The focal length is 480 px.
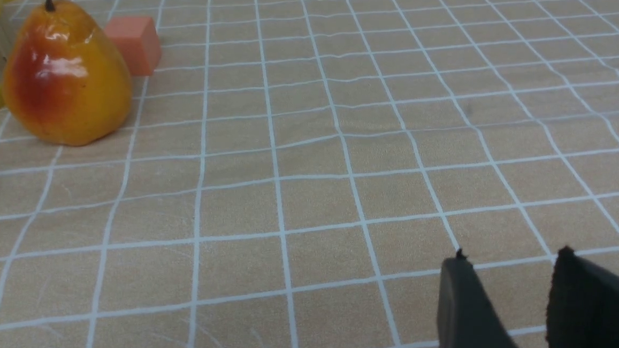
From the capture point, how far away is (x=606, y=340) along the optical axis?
9.1 cm

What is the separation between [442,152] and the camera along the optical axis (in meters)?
0.321

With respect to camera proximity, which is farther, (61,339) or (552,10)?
(552,10)

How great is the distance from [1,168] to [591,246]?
363mm

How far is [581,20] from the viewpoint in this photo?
0.451m

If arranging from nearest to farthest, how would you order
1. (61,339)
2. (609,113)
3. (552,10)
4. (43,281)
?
1. (61,339)
2. (43,281)
3. (609,113)
4. (552,10)

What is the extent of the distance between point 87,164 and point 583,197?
313 mm

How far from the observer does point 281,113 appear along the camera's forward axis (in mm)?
360

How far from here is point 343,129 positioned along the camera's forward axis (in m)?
0.343

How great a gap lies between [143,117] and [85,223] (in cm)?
10.3

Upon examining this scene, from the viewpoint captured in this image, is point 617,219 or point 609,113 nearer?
point 617,219

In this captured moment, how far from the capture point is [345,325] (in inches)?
9.13

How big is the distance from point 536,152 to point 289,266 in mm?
183

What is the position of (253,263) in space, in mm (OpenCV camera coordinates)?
(-30, 48, 261)

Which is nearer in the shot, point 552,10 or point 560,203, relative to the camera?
point 560,203

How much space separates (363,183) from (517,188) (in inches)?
3.68

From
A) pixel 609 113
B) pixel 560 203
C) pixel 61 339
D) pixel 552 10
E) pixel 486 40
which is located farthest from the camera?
pixel 552 10

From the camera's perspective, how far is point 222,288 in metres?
0.250

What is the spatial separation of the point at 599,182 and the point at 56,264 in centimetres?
31.8

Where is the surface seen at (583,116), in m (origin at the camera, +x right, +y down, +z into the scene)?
(0.195, -0.041, 0.344)

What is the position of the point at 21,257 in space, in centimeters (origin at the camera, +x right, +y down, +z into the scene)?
(-15.7, 4.6, 27.0)

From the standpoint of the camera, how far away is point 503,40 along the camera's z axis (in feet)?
1.400

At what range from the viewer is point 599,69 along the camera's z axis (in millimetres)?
389
